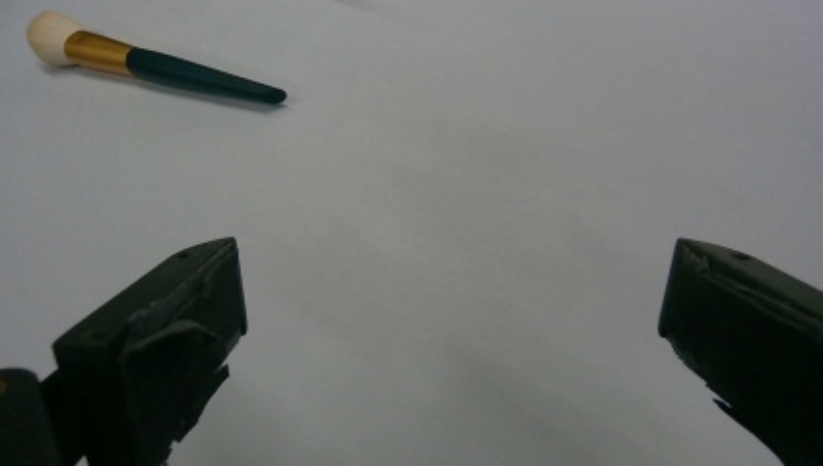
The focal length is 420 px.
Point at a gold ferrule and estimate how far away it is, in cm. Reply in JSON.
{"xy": [96, 53], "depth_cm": 24.3}
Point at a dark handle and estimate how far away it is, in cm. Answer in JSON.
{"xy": [162, 68], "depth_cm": 23.3}
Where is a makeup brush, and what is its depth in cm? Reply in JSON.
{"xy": [66, 45], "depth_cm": 24.6}
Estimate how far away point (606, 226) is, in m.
0.179
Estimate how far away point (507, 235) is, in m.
0.180
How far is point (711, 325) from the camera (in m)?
0.075
